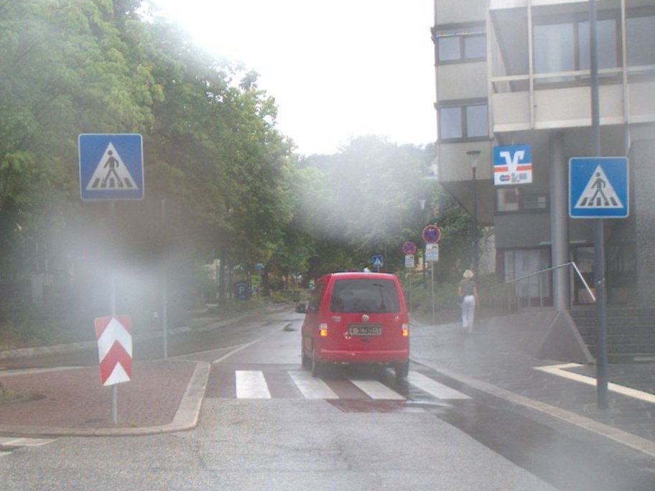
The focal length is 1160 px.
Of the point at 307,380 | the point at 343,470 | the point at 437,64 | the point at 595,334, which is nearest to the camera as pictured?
the point at 343,470

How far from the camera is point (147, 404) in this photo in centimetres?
1555

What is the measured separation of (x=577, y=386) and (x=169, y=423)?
696 cm

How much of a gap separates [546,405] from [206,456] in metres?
5.94

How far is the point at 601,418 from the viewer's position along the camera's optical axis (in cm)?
1398

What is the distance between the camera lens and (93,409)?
49.3ft

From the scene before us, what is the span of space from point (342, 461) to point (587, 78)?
81.8ft

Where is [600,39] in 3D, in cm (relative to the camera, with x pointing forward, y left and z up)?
(3737, -857, 617)

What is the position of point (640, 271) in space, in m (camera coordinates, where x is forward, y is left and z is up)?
(28.21, -7.51, -0.61)

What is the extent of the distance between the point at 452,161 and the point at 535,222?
466 cm

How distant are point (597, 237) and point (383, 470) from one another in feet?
145

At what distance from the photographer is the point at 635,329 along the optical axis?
22.4 m

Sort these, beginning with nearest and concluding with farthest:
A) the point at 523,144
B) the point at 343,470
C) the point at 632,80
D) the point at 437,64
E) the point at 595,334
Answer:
the point at 343,470, the point at 595,334, the point at 632,80, the point at 523,144, the point at 437,64

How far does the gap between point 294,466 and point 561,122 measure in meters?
23.9

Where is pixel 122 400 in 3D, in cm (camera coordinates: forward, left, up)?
(1587, 284, -205)

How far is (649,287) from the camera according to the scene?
28128mm

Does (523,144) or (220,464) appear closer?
(220,464)

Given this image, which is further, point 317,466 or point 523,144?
point 523,144

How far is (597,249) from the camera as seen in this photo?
52.9m

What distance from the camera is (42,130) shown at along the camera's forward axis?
1531 cm

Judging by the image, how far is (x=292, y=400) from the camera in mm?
16547

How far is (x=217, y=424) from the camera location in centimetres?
1343
